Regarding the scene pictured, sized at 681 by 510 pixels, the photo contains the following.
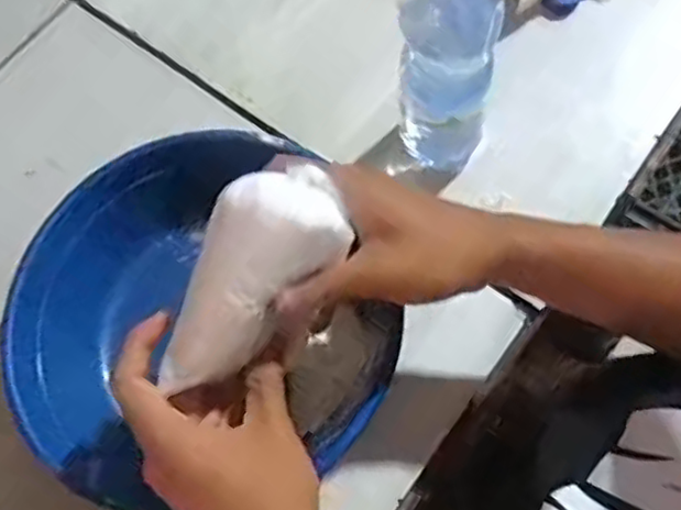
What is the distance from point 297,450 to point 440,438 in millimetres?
155

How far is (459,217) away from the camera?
0.41 metres

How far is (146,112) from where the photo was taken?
2.477ft

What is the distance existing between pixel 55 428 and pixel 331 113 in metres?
0.38

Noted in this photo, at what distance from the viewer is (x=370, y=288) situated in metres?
0.41

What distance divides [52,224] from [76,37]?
30.8 cm

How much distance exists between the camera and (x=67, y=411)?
50.2 centimetres

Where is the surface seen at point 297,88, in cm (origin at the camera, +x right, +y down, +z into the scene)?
(-4.0, -16.4, 71.0)

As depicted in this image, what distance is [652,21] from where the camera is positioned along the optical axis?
2.013 feet

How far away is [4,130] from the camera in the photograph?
0.75m

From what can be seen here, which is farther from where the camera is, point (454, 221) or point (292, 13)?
point (292, 13)

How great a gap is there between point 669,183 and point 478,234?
444mm

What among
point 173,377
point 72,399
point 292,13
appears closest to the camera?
point 173,377

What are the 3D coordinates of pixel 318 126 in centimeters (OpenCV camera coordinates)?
(-2.0, -12.8, 72.0)

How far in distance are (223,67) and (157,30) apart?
0.226ft

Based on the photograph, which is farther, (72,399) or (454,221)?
(72,399)

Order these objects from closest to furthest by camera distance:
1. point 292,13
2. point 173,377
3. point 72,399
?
point 173,377
point 72,399
point 292,13

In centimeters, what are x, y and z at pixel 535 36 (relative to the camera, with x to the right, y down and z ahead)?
(17.7, -19.8, 63.9)

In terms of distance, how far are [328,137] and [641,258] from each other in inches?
15.38

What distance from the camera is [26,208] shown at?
759 millimetres

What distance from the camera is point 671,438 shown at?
328mm

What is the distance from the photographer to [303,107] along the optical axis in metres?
0.72
